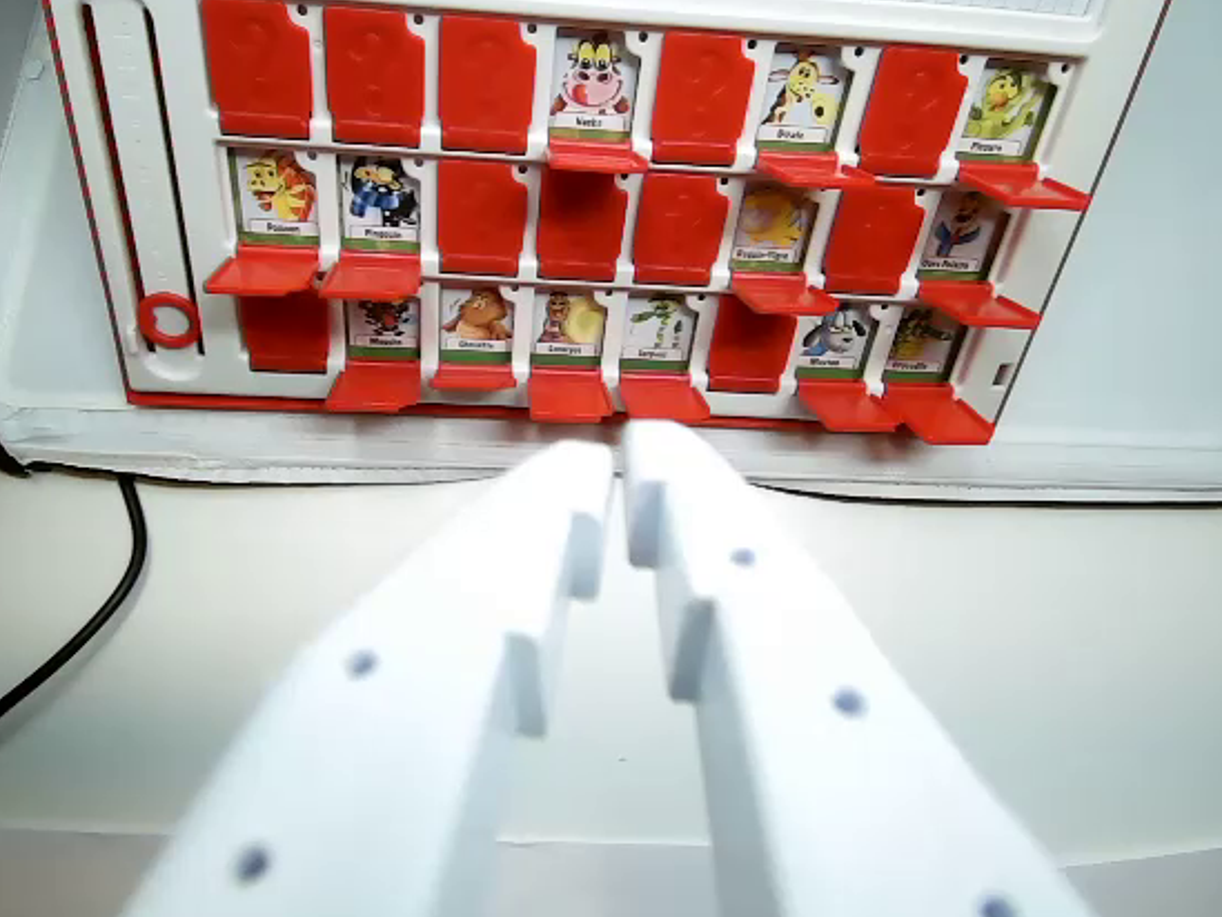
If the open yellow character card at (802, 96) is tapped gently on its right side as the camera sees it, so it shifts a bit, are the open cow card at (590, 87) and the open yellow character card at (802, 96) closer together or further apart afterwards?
Closer together

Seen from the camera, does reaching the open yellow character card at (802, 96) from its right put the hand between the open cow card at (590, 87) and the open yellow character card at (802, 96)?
No

